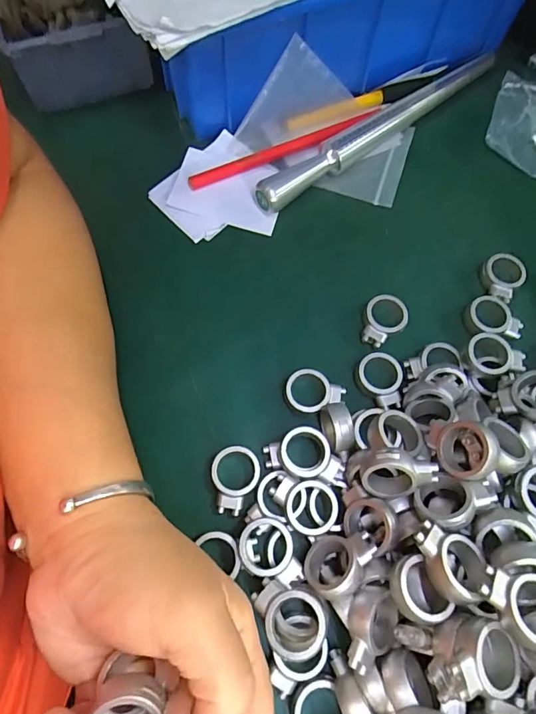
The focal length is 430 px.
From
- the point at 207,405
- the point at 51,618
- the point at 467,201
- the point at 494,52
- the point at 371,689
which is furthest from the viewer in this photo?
the point at 494,52

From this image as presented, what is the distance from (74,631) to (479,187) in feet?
1.158

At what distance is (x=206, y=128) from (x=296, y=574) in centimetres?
30.9

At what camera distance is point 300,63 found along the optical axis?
283 mm

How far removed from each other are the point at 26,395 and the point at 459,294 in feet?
0.825

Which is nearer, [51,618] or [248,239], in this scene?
[51,618]

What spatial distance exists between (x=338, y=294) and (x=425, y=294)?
0.057m

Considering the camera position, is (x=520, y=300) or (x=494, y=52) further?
(x=494, y=52)

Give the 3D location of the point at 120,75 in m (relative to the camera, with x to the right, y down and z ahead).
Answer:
(-0.106, -0.203, 0.311)

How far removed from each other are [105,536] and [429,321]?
21.4cm

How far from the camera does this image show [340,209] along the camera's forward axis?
303 mm

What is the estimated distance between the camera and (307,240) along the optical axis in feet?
0.952

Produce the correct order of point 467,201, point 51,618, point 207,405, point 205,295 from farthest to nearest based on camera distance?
point 467,201, point 205,295, point 207,405, point 51,618

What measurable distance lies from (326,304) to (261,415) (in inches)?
3.29

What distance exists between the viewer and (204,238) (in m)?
0.290

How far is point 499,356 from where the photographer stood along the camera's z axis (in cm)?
25.1

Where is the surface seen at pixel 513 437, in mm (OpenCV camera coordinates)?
(117, 38, 206)

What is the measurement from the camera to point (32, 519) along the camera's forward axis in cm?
17.3

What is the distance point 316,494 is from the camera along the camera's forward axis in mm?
224

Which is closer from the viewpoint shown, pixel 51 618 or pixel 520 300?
pixel 51 618

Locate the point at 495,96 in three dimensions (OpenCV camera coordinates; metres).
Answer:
(0.174, -0.199, 0.330)

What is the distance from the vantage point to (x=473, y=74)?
33.4 cm

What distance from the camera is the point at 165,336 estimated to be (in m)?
0.263
